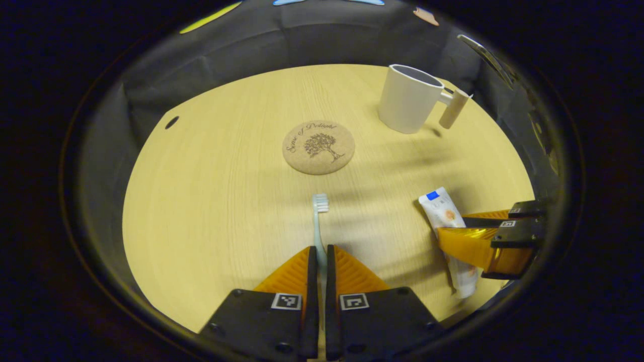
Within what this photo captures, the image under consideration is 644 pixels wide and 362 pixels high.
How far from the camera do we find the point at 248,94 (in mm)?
284

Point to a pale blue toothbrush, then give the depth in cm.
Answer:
[317,233], 15.0 cm

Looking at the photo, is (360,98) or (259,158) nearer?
(259,158)

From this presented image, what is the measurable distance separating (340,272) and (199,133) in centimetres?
34.4

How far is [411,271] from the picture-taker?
12.5 cm

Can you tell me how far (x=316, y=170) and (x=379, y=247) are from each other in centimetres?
11.7

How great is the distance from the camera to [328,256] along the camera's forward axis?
4.78 inches

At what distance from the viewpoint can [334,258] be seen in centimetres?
11.6

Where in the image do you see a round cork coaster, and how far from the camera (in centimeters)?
[318, 147], 19.1 centimeters

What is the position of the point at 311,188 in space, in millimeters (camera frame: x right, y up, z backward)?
(-11, -7, -174)

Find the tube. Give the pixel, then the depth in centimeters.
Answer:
(443, 213), 13.6 centimeters

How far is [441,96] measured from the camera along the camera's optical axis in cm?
13.6

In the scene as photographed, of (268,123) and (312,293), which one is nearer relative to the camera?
(312,293)

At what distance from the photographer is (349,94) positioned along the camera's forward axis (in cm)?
26.1

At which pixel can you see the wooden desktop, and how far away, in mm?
[226, 201], 169 mm

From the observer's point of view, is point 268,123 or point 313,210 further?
point 268,123

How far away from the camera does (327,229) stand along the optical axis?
15.2 cm

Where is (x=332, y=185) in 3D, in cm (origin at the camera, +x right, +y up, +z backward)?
(1.1, -0.4, -17.4)

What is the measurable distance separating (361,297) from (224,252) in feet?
0.511

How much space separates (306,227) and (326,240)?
2.6cm

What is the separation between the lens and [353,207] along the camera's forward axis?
16.2 centimetres
